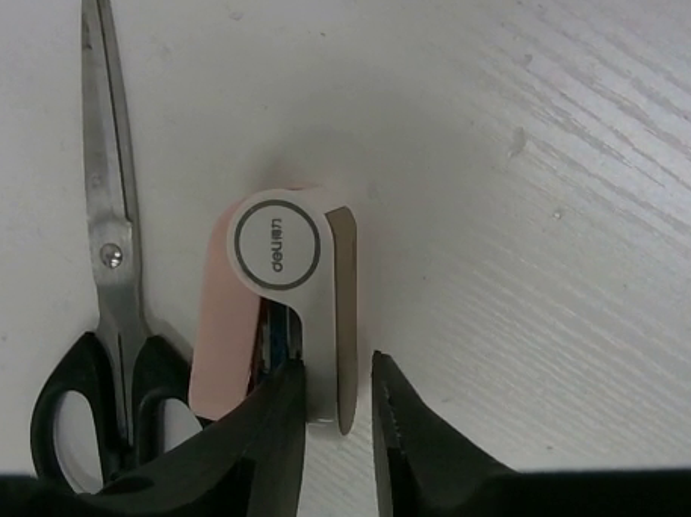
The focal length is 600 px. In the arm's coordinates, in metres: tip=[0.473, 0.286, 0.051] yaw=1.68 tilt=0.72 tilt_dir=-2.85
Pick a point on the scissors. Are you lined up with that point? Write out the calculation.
Scissors: pixel (126, 369)
Where the gripper would land if lowered straight down: (338, 368)
Error right in the image ≈ -0.066 m
Error up in the image ≈ -0.007 m
Image right, in the arm's axes = (cos(yaw), sin(yaw)) = (cos(1.68), sin(1.68)) = (-0.109, 0.994)
Image up, in the arm's axes = (-sin(yaw), cos(yaw)) = (-0.994, -0.109)
Move = error right * image right + error up * image up = -0.066 * (-0.109, 0.994) + (-0.007) * (-0.994, -0.109) = (0.014, -0.065) m
New position = tip + move = (0.473, 0.286) + (0.014, -0.065) = (0.487, 0.221) m
Distance to move = sqrt(0.014^2 + (-0.065)^2) = 0.066 m
Lined up (within 0.02 m)? 0.066 >= 0.02, so no
